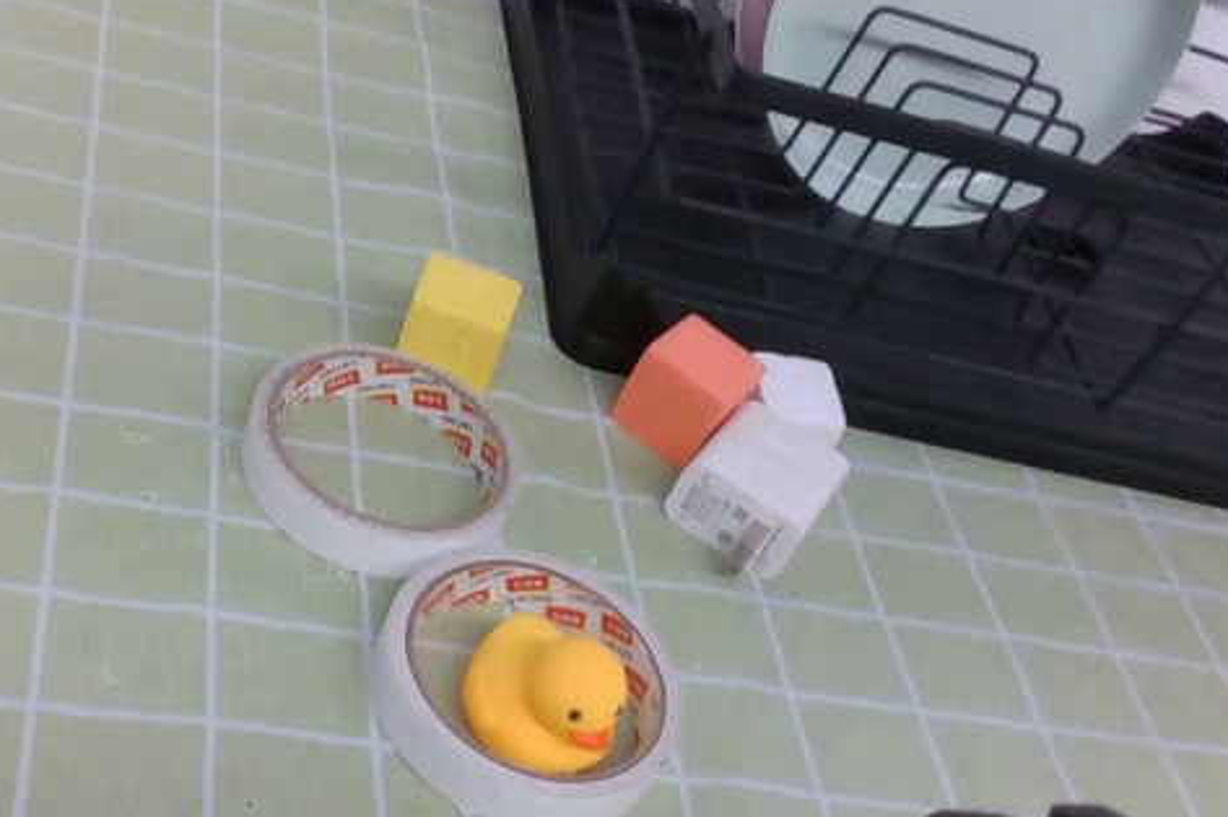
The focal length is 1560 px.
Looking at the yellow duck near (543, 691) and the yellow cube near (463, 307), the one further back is the yellow cube.
